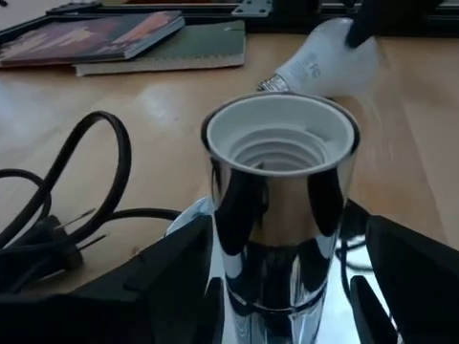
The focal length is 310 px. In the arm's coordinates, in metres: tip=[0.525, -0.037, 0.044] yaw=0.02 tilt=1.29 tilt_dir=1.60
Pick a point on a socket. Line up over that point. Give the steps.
Socket: pixel (280, 206)
Going straight down, the gripper lands at: (289, 228)
Error right in the picture ≈ -0.004 m
Error up in the picture ≈ -0.018 m, ignoring height (the point only appears above the landing spot because of the viewpoint)
Picture right, in the arm's axes = (cos(yaw), sin(yaw)) = (cos(0.02), sin(0.02)) = (1.000, 0.020)
Picture up, in the arm's axes = (-sin(yaw), cos(yaw)) = (-0.020, 1.000)
Move = error right × picture right + error up × picture up = -0.004 × (1.000, 0.020) + (-0.018) × (-0.020, 1.000) = (-0.004, -0.018) m
Target = tip + move = (0.525, -0.037) + (-0.004, -0.018) = (0.521, -0.055) m
Length of the move = √((-0.004)² + (-0.018)²) = 0.018 m
Lined up before moving (within 0.02 m)? 0.018 < 0.02, so yes
